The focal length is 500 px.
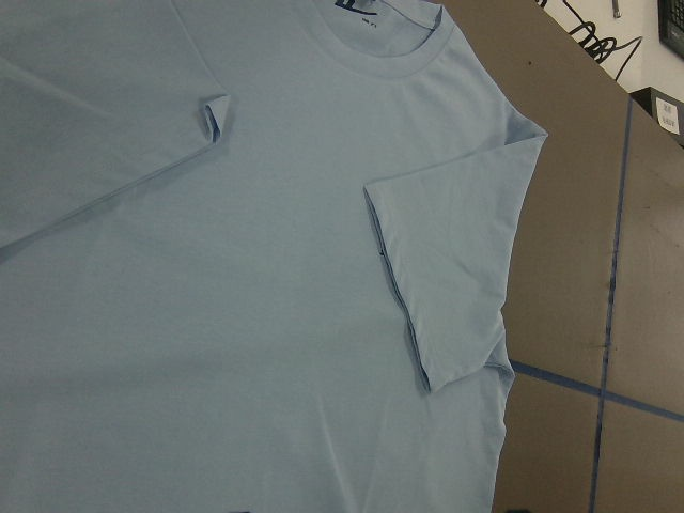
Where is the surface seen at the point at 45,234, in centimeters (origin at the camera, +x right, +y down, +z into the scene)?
(-15.9, -1.3, 26.6)

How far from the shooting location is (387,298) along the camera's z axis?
39.9 cm

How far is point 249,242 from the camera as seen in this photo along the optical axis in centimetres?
33.4

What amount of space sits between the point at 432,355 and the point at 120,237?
26.0 cm

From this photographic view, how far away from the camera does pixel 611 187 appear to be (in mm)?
626

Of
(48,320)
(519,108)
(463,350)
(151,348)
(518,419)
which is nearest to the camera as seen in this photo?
(48,320)

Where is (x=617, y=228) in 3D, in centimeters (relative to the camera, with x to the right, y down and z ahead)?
(34.7, -3.9, 62.7)

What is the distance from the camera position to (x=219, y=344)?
1.036 feet

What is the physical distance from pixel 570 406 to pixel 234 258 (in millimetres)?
413

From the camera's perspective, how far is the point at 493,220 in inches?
18.93

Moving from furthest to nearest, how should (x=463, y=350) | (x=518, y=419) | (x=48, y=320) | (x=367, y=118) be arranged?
(x=518, y=419) > (x=463, y=350) > (x=367, y=118) > (x=48, y=320)

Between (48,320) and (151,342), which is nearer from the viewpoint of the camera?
(48,320)

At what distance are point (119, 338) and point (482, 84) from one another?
400 mm

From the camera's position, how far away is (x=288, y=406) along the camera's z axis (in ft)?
1.117

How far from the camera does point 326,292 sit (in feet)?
1.199

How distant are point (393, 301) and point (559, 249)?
0.249 m

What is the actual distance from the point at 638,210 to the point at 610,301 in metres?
0.149

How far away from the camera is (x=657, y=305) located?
2.212ft

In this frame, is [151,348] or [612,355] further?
[612,355]

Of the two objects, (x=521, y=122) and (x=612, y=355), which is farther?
(x=612, y=355)

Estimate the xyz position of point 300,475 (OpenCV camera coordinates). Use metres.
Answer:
(-0.029, 0.149, 0.342)

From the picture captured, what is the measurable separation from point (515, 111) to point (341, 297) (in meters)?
0.288

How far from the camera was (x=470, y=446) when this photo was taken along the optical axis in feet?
1.455
